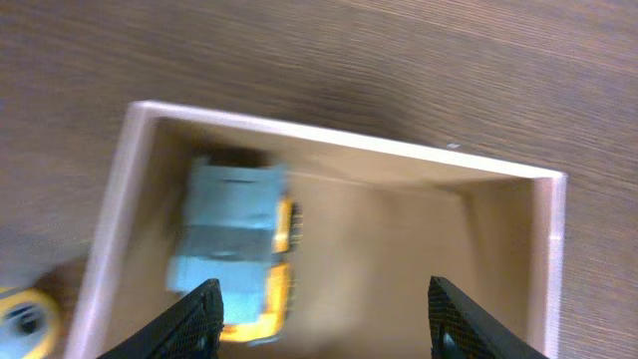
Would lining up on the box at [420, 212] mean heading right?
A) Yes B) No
A)
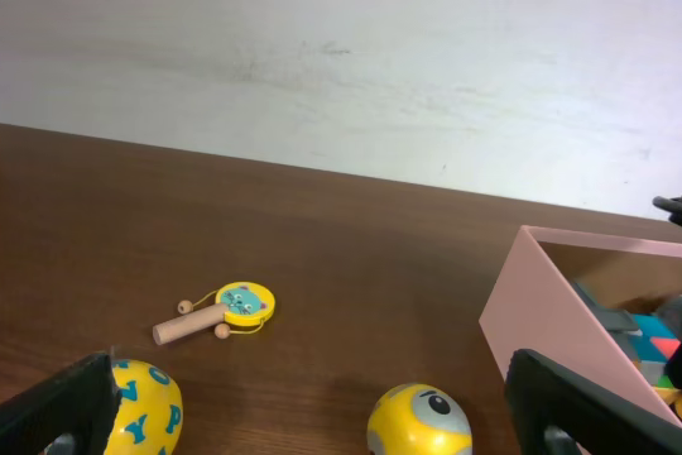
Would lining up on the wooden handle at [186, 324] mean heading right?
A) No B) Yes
A)
